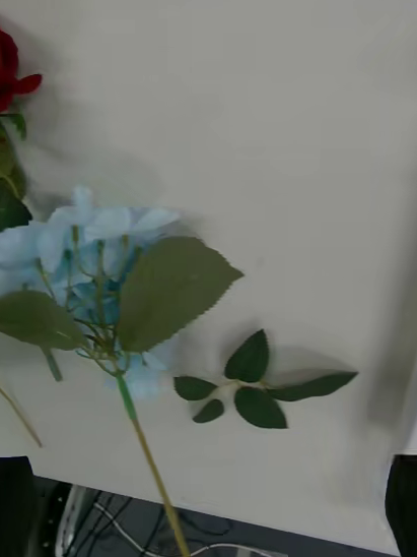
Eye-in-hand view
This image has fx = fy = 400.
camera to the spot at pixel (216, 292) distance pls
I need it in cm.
Looks like 31.5 centimeters.
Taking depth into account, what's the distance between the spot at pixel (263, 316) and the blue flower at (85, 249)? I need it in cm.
About 14.6 centimeters apart.
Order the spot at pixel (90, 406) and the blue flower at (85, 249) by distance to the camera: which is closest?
Closer: the blue flower at (85, 249)
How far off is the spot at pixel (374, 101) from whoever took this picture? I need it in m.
Close to 0.237 meters.
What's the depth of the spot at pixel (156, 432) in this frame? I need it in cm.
40.2 centimeters, roughly.
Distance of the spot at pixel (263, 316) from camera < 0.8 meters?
yes
